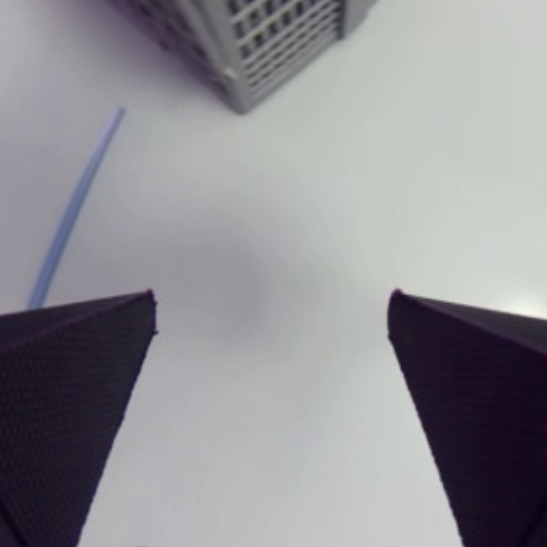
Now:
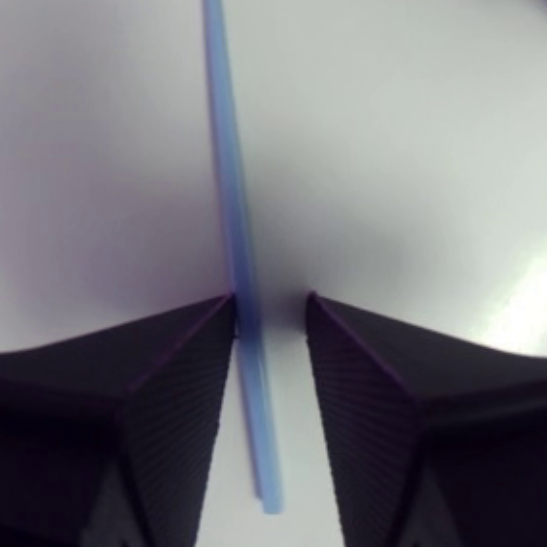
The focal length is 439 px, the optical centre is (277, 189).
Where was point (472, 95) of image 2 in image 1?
[159, 165]
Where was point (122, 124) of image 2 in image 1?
[6, 202]
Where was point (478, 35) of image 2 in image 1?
[164, 131]
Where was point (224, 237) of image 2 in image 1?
[46, 254]
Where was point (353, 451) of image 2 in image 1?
on the gripper
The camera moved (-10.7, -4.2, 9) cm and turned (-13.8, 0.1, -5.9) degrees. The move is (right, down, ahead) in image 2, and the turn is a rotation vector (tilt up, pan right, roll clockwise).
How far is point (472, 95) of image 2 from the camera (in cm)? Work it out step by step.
Same point in image 1: (159, 165)
Lens distortion: too large to triangulate
Estimated depth ≈ 10.9 cm
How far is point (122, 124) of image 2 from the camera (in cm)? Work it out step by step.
Same point in image 1: (6, 202)
Lens distortion: too large to triangulate
Estimated depth ≈ 11.7 cm
